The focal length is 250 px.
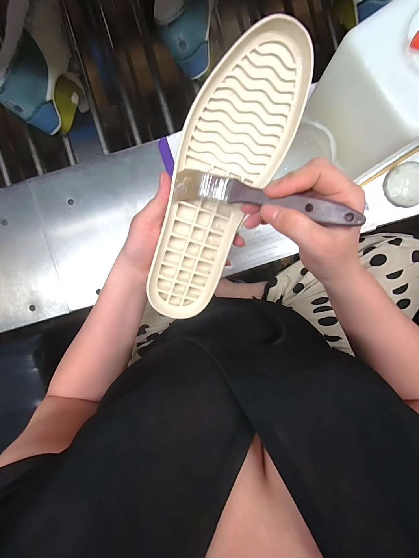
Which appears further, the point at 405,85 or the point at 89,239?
the point at 89,239

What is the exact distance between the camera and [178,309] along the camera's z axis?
1.028 ft

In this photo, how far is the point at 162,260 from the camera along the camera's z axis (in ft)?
0.950

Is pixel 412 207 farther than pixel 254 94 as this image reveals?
Yes

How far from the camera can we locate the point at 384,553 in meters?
0.131

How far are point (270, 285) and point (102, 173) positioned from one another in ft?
1.283

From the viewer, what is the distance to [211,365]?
209 millimetres

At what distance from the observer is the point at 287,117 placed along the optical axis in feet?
0.842

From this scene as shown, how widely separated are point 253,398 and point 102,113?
1.168 m

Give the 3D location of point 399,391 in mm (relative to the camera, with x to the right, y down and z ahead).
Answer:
(212, 125, 279)

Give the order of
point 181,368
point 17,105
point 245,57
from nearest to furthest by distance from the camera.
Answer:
point 181,368
point 245,57
point 17,105

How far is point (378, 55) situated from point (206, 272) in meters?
0.285

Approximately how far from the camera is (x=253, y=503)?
0.161 metres

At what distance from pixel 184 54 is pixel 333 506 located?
0.539 metres

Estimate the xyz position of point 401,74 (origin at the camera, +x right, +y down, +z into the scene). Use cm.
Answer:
(19.3, -20.6, 25.2)

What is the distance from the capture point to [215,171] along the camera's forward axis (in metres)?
0.265

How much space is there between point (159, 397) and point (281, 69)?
0.317 meters

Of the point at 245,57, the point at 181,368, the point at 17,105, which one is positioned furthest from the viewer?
the point at 17,105

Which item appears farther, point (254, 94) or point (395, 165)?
point (395, 165)

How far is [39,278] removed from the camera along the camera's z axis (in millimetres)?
436

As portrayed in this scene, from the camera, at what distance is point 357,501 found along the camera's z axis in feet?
0.482

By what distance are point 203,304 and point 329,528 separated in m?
0.215

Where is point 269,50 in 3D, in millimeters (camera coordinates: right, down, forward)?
(57, -215, 235)
